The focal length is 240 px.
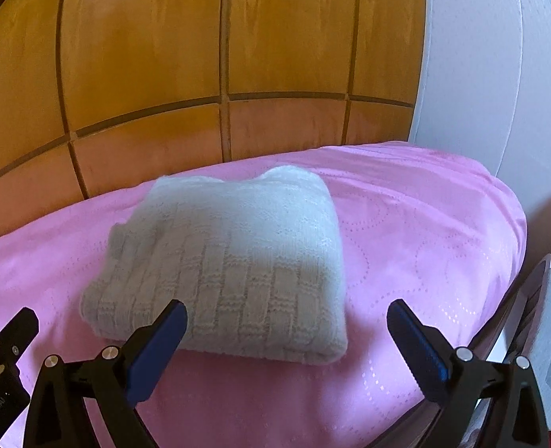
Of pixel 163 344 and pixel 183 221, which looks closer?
pixel 163 344

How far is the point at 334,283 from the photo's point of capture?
0.164 m

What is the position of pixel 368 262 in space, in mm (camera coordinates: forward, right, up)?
(252, 102, -42)

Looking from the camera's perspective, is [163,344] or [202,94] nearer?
[163,344]

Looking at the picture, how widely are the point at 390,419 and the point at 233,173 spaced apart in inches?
19.68

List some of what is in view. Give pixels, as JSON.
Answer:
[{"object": "white wall", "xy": [484, 68]}]

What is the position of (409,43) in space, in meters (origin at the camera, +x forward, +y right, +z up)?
(0.514, 0.408, 0.569)

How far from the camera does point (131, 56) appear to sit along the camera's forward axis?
341mm

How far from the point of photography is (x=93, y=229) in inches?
13.50

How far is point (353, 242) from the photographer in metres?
0.278

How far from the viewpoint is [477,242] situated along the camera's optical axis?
0.274 metres

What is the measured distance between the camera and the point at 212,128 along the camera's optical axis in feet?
1.728

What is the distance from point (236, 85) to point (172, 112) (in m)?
0.152

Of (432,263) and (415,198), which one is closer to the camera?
(432,263)

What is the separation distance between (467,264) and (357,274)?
166 millimetres

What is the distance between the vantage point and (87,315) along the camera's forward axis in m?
0.128

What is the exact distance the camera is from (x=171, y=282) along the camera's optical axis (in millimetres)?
149

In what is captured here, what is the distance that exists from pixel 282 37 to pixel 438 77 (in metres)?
0.561
